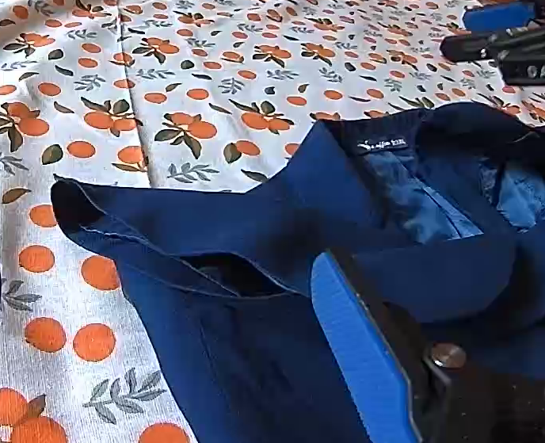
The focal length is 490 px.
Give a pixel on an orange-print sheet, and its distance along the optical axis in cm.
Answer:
(9,91), 33.6 cm

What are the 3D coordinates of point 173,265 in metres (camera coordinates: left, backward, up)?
(0.046, -0.225, -0.021)

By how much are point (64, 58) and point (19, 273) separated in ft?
0.859

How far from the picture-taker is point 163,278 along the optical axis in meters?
0.223

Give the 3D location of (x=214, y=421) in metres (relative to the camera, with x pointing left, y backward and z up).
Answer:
(0.019, -0.177, -0.077)

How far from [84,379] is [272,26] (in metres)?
0.521

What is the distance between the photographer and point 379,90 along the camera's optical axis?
0.509 meters

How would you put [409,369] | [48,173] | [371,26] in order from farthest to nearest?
[371,26]
[48,173]
[409,369]

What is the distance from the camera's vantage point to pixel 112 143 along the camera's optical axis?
0.328m

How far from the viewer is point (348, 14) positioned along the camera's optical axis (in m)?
0.694

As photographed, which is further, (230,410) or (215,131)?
(215,131)

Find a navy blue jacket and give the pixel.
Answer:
(444, 273)

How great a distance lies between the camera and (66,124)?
1.079 ft

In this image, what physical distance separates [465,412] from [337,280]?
0.046 meters

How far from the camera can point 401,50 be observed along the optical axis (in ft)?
2.059

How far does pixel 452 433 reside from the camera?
0.067m

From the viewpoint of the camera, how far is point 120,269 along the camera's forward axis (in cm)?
23.4

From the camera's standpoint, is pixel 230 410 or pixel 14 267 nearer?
pixel 230 410

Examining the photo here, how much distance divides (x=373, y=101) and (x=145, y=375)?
1.225 feet
